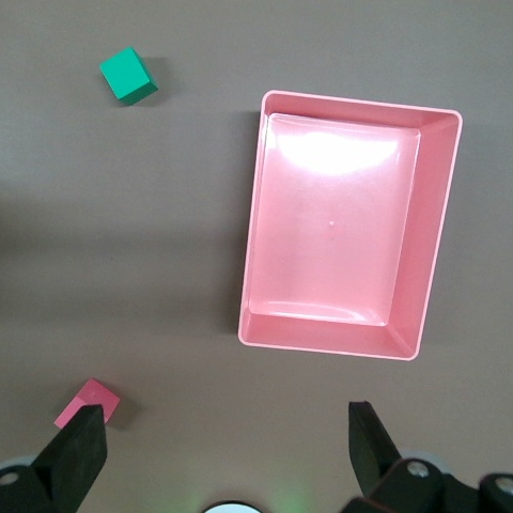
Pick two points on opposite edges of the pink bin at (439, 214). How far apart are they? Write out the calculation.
Physical size ≈ 33.2 cm
Edges: (334, 352), (363, 102)
Size in pixels = √((363 − 334)² + (352 − 102)²) = 252 px
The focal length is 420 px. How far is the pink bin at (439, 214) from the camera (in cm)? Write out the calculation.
Depth = focal length × physical size / size in pixels = 420 × 33.2 / 252 = 55.3 cm
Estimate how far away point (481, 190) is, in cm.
60.8
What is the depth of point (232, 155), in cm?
60.2
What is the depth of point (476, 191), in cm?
60.8
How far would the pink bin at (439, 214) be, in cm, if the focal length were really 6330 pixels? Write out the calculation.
Depth = focal length × physical size / size in pixels = 6330 × 33.2 / 252 = 834.0 cm
